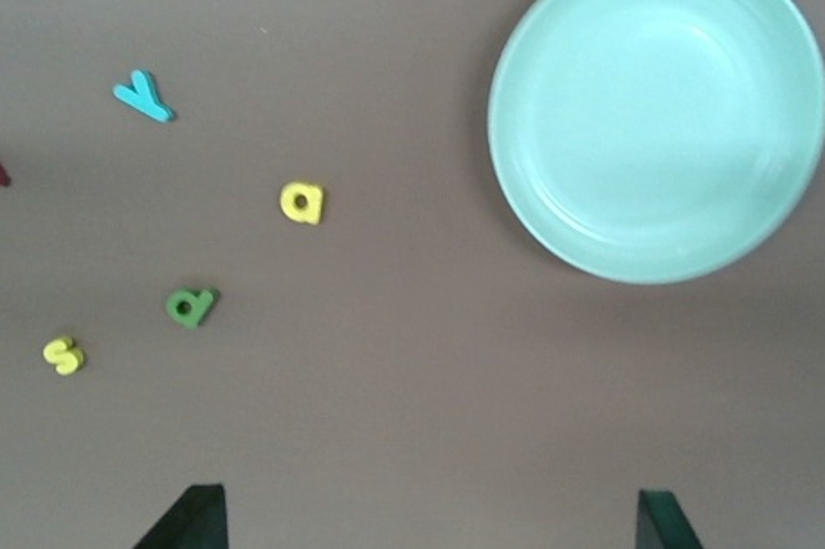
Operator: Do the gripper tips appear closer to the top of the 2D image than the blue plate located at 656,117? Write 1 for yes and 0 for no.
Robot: 0
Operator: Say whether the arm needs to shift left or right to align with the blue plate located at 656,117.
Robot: right
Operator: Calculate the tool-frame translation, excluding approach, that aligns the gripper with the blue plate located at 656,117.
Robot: right 12.0cm and up 11.1cm
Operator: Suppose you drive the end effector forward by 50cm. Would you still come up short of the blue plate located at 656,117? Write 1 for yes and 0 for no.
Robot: 0
